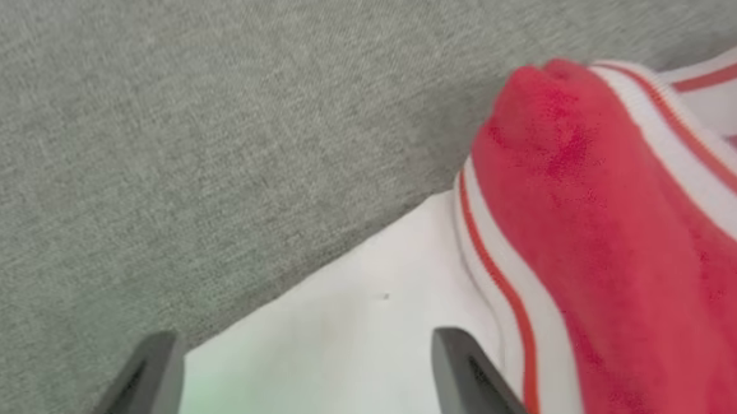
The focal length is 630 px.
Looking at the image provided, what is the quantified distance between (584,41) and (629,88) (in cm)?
3.4

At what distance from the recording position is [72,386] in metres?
0.17

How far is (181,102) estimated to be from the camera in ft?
0.65

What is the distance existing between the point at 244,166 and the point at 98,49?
6.7cm

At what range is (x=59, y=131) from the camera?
0.637ft

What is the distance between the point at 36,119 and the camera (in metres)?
0.20

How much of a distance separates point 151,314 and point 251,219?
40mm

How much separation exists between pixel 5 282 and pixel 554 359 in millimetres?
158

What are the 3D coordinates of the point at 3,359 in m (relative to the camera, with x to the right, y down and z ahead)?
(-0.106, 0.044, 0.171)

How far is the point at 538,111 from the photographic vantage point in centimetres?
17.4

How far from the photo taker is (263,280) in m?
0.18

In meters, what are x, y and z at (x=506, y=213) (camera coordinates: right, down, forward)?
(0.037, 0.002, 0.177)

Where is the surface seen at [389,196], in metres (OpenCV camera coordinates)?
(0.006, -0.003, 0.187)

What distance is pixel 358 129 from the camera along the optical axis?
194 mm

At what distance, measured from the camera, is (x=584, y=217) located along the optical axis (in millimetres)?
167

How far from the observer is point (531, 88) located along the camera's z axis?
0.18m

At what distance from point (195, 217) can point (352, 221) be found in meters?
0.05

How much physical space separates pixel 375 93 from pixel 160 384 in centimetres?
12.9
